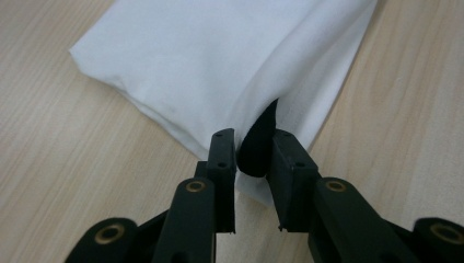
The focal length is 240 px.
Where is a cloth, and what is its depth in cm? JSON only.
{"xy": [200, 58], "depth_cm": 15.7}
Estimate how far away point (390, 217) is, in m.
0.105
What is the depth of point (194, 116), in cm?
14.3
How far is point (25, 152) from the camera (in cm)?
16.8
